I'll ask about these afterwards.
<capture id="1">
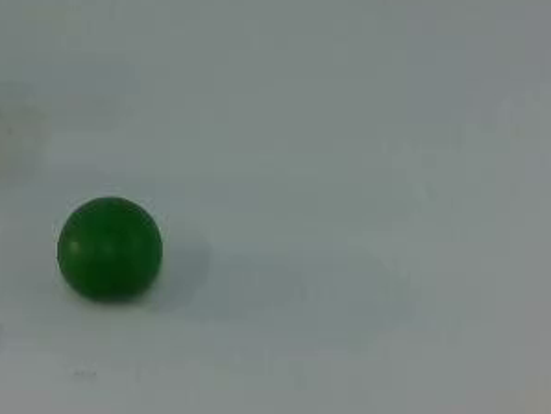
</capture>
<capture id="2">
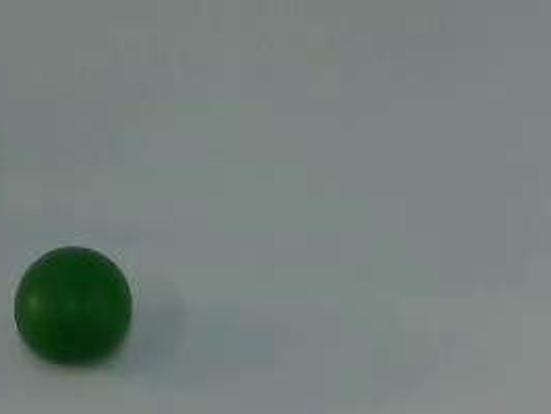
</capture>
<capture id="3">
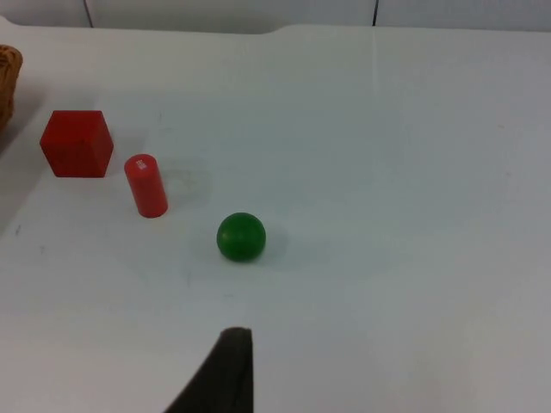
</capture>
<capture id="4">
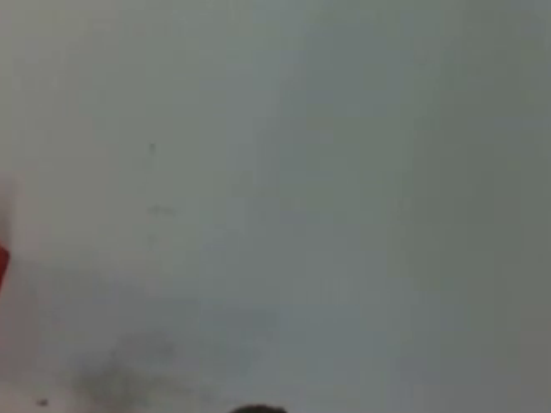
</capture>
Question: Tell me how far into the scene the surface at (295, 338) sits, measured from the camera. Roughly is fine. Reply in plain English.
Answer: About 39 centimeters.

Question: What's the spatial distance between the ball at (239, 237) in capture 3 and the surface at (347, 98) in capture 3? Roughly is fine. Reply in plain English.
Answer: approx 27 centimeters

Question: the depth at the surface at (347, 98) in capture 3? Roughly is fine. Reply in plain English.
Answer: Close to 63 centimeters.

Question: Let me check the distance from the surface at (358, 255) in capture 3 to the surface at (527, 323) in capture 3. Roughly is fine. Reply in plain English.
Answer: My estimate is 15 centimeters.

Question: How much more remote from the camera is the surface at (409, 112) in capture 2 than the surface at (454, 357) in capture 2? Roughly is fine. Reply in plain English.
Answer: Just about 9 centimeters.

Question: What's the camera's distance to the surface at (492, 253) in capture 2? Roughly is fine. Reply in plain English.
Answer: Depth: 52 centimeters.

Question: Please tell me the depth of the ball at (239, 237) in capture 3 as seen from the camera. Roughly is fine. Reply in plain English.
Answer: Close to 46 centimeters.

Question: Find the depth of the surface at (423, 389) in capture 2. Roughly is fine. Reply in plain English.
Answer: Its depth is about 47 centimeters.

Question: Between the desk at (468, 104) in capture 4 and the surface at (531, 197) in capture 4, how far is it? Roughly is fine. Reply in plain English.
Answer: approx 5 centimeters

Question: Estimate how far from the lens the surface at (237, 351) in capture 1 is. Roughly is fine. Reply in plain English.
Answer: I'd estimate 46 centimeters.

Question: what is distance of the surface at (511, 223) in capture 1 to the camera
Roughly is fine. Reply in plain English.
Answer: 51 centimeters or so.

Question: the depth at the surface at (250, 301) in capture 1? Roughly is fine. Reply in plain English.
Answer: Roughly 48 centimeters.

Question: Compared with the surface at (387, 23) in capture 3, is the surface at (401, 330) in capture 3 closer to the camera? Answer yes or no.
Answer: Yes.

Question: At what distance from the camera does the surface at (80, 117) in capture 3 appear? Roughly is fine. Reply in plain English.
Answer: It's 53 centimeters away.

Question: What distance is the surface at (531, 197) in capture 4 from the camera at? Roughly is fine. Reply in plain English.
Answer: 41 centimeters.

